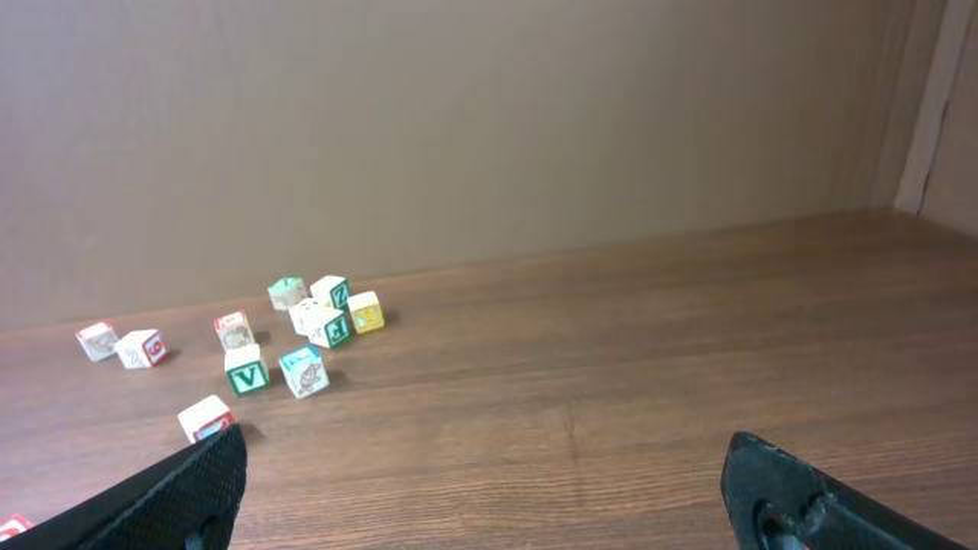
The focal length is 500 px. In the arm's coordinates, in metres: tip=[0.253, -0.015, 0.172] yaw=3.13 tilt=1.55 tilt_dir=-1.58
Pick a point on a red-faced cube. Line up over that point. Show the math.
Red-faced cube: at (205, 419)
Going straight down, the gripper lands: below the image
Gap right in the image ≈ -0.229 m
Gap up in the image ≈ 0.212 m
Image right, in the arm's axes = (cos(yaw), sin(yaw)) = (cos(3.13), sin(3.13)) = (-1.000, 0.012)
Image up, in the arm's axes = (-sin(yaw), cos(yaw)) = (-0.012, -1.000)
Move = gap right * image right + gap up * image up = -0.229 * (-1.000, 0.012) + 0.212 * (-0.012, -1.000) = (0.226, -0.215) m
New position = tip + move = (0.253, -0.015) + (0.226, -0.215) = (0.479, -0.230) m
Length of the move = sqrt(0.226^2 + (-0.215)^2) = 0.312 m
Already lined up (within 0.02 m)? 0.312 >= 0.02, so no
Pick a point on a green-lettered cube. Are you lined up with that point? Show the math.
Green-lettered cube: at (246, 368)
Going straight down, the gripper lands: below the image
Gap right in the image ≈ -0.233 m
Gap up in the image ≈ 0.286 m
Image right, in the arm's axes = (cos(yaw), sin(yaw)) = (cos(3.13), sin(3.13)) = (-1.000, 0.012)
Image up, in the arm's axes = (-sin(yaw), cos(yaw)) = (-0.012, -1.000)
Move = gap right * image right + gap up * image up = -0.233 * (-1.000, 0.012) + 0.286 * (-0.012, -1.000) = (0.230, -0.289) m
New position = tip + move = (0.253, -0.015) + (0.230, -0.289) = (0.483, -0.304) m
Length of the move = sqrt(0.230^2 + (-0.289)^2) = 0.369 m
Lined up (within 0.02 m)? 0.369 >= 0.02, so no
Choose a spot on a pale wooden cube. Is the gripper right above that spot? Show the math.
Pale wooden cube: at (303, 367)
Going straight down, the gripper lands: below the image
Gap right in the image ≈ -0.174 m
Gap up in the image ≈ 0.271 m
Image right, in the arm's axes = (cos(yaw), sin(yaw)) = (cos(3.13), sin(3.13)) = (-1.000, 0.012)
Image up, in the arm's axes = (-sin(yaw), cos(yaw)) = (-0.012, -1.000)
Move = gap right * image right + gap up * image up = -0.174 * (-1.000, 0.012) + 0.271 * (-0.012, -1.000) = (0.171, -0.273) m
New position = tip + move = (0.253, -0.015) + (0.171, -0.273) = (0.424, -0.288) m
Length of the move = sqrt(0.171^2 + (-0.273)^2) = 0.322 m
Lined up (within 0.02 m)? 0.322 >= 0.02, so no
